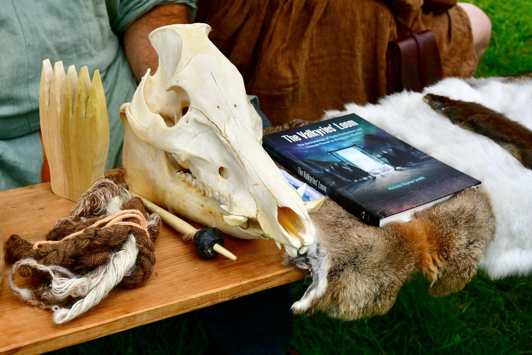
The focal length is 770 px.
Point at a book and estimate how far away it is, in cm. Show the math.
Location: (366, 167)
Opposite edges: (264, 139), (479, 184)
Size in pixels = sqrt((479 - 264)^2 + (184 - 139)^2) = 220 px
Physical size: about 27.8 cm
Distance = focal length * physical size / size in pixels = 770 * 27.8 / 220 = 97.3 cm
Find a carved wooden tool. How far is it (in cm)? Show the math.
Location: (73, 127)
Opposite edges: (62, 62), (78, 199)
Size in pixels = sqrt((78 - 62)^2 + (199 - 62)^2) = 138 px
Physical size: about 15.7 cm
Distance = focal length * physical size / size in pixels = 770 * 15.7 / 138 = 87.6 cm
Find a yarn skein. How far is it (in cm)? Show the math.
Location: (87, 252)
Opposite edges: (20, 297), (154, 214)
Size in pixels = sqrt((154 - 20)^2 + (297 - 214)^2) = 158 px
Physical size: about 16.0 cm
Distance = focal length * physical size / size in pixels = 770 * 16.0 / 158 = 78.0 cm
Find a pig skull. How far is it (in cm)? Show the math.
Location: (206, 145)
Opposite edges: (150, 34), (292, 255)
Size in pixels = sqrt((292 - 150)^2 + (255 - 34)^2) = 263 px
Physical size: about 27.8 cm
Distance = focal length * physical size / size in pixels = 770 * 27.8 / 263 = 81.4 cm
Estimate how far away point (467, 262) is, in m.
0.879
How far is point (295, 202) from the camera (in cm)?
76.2
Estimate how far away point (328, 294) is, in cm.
81.1
